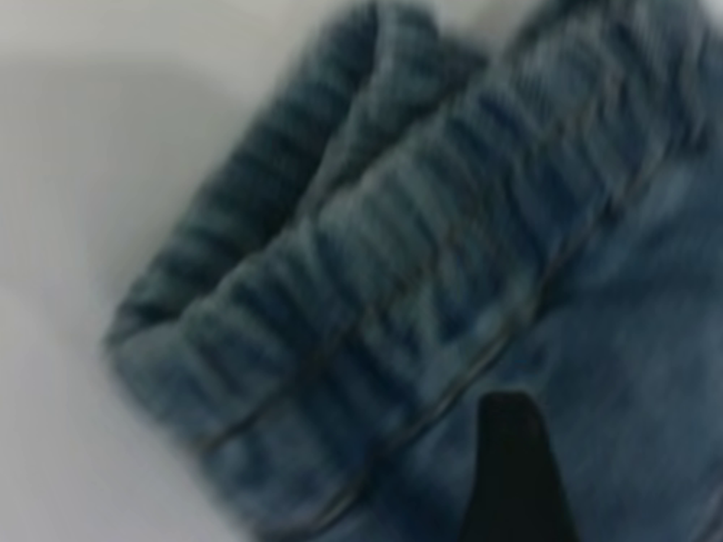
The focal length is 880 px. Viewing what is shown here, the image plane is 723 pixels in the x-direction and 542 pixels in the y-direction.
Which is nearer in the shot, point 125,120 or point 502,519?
point 502,519

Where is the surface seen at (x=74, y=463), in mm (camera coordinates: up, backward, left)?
(-30, -142, 45)

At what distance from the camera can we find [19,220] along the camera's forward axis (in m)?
0.142

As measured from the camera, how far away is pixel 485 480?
10.1 centimetres

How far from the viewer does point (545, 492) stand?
99 millimetres

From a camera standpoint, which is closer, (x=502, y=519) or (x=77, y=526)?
(x=502, y=519)

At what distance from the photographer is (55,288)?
0.470 ft

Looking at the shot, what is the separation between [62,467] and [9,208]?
0.042 metres

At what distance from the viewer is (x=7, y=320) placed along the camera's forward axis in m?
0.140

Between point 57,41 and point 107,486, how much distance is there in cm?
7.3

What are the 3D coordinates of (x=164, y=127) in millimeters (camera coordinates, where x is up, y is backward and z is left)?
(25, -154, 34)

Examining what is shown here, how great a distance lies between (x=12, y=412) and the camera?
138mm

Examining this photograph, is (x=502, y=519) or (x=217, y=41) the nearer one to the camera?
(x=502, y=519)

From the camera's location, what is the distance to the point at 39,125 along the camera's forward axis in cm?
14.5

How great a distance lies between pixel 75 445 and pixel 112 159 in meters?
0.047

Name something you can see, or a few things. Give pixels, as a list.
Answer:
- ruched waistband (451, 259)

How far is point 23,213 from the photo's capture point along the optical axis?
0.142 metres

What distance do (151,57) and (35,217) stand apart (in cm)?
3.5
